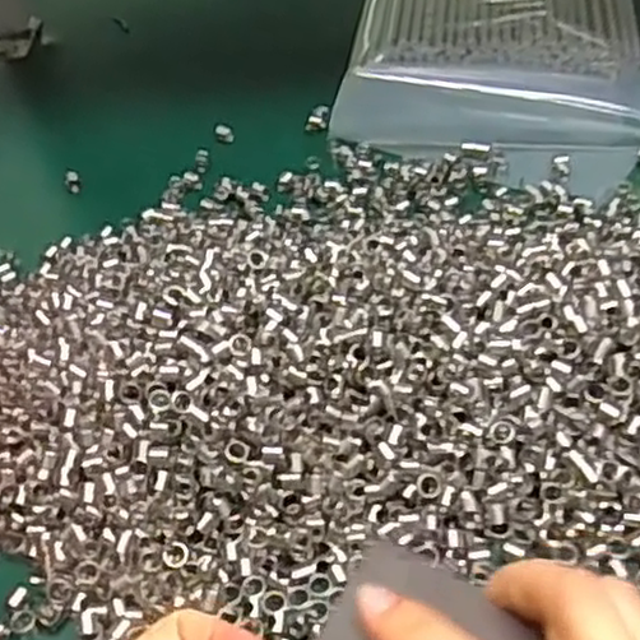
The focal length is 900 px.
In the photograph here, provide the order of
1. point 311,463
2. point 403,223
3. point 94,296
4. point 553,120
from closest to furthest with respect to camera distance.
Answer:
point 311,463
point 94,296
point 403,223
point 553,120

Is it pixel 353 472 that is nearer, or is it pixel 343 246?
pixel 353 472

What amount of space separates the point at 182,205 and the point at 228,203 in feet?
0.093

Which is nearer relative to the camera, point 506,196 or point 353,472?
point 353,472

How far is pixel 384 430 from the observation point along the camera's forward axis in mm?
383

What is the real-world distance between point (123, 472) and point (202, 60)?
0.466 metres

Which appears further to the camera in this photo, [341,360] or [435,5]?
[435,5]

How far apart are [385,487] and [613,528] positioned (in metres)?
0.095

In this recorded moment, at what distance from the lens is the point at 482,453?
382 millimetres

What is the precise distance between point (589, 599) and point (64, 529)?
0.232 m

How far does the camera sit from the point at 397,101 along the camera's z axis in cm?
60.7

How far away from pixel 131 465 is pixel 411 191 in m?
0.257

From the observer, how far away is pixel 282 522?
379mm

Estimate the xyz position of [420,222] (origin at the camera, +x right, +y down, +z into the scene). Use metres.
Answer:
(0.058, -0.056, 0.522)

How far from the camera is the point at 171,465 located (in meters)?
0.386

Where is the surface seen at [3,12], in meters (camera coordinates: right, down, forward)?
(-0.259, -0.251, 0.746)

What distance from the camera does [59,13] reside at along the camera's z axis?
793mm

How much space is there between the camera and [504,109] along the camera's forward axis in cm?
59.6

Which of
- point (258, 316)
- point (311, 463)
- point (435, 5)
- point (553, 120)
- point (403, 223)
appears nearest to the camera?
point (311, 463)

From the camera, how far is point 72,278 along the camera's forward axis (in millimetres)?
498

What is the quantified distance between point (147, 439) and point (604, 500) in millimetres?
196

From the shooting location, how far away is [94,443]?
39.8 cm

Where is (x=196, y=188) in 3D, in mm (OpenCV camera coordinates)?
(-78, -84, 576)
